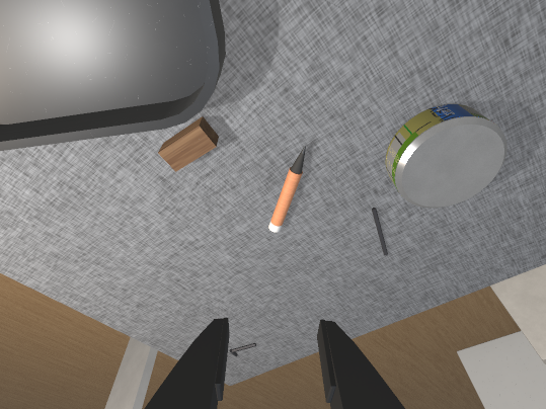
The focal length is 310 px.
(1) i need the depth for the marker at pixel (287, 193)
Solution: 29.5 cm
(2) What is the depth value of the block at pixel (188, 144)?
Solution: 25.3 cm
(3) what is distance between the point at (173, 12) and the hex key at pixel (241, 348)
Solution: 44.8 cm
